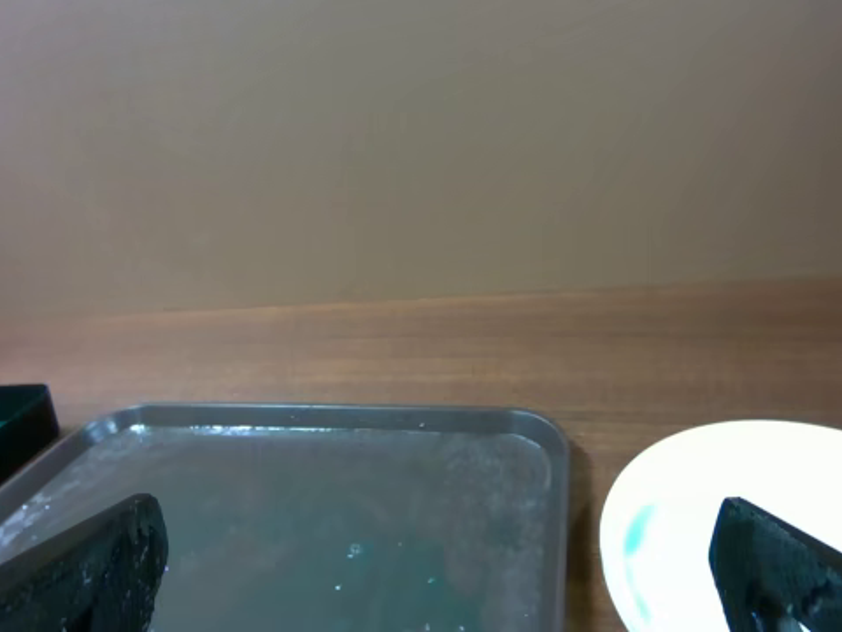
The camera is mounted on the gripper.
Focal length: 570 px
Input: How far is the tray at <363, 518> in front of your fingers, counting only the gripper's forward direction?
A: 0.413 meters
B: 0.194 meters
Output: B
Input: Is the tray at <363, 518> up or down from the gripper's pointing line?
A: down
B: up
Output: A
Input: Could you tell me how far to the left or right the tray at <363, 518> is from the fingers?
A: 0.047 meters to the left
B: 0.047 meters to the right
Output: A
